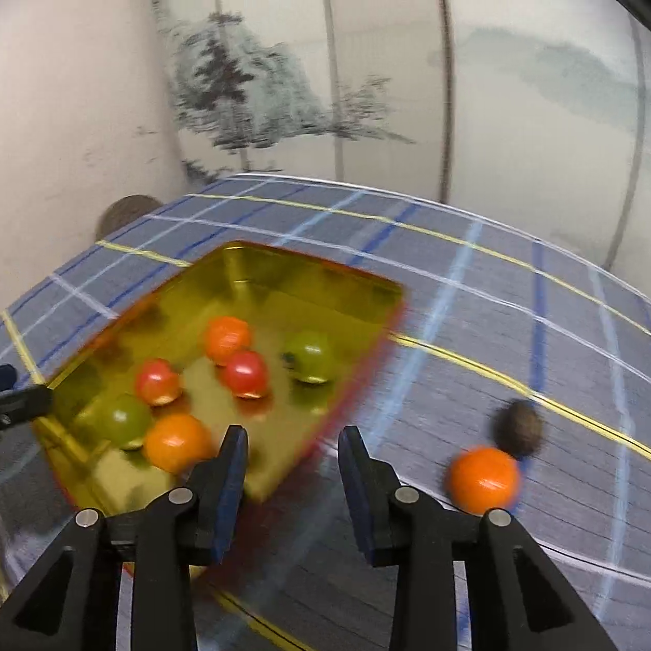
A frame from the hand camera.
Is the red tomato at [246, 373] too wide for a 1.7 cm grip? True or false?
true
To bring the orange fruit at [177, 441] to the small round brown rough-skinned fruit at [517, 425], is the motion to the right or to the left in the image?
right
Against the small round brown rough-skinned fruit at [517, 425], is the red tomato at [246, 373] positioned right or left in this shot?
left
